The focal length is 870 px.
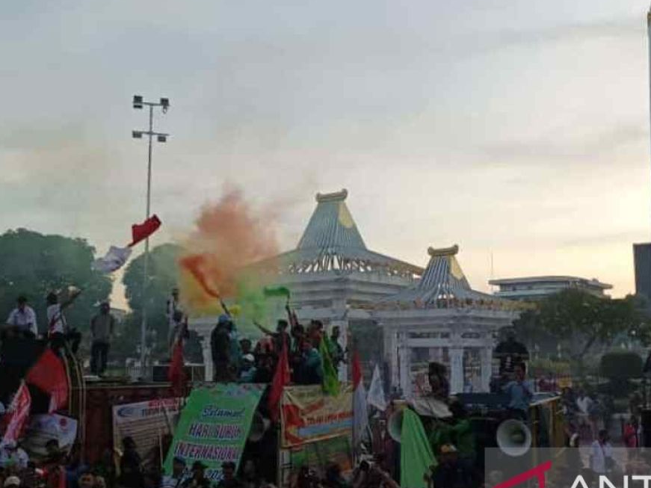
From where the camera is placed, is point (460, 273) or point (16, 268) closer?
point (460, 273)

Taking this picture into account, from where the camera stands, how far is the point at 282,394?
13036 mm

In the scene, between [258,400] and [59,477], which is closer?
[59,477]

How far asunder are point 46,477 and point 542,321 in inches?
2054

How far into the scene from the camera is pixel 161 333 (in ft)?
228

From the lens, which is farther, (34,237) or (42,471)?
(34,237)

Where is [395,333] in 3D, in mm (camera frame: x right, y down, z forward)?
(3475, 4487, 43555)

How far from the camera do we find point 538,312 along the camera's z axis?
5978 centimetres

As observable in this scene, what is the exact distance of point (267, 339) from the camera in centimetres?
1501

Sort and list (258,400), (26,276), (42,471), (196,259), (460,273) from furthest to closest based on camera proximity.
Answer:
(26,276) → (460,273) → (196,259) → (258,400) → (42,471)

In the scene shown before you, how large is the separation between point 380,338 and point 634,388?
29.2 m

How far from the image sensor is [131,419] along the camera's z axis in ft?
46.1

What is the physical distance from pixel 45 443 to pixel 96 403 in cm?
117

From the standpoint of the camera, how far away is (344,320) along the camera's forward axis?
138ft

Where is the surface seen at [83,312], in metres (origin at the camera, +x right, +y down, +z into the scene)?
(-17.89, 5.08, 64.27)

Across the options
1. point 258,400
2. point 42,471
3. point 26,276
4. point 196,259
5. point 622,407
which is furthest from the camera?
point 26,276

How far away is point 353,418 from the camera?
601 inches

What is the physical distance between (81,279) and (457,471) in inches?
2275

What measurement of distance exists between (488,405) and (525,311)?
129ft

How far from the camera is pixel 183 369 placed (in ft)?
52.1

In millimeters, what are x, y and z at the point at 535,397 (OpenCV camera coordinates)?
(3441, 2524, 14284)

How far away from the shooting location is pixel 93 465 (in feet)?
43.6

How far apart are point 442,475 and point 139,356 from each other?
2294 inches
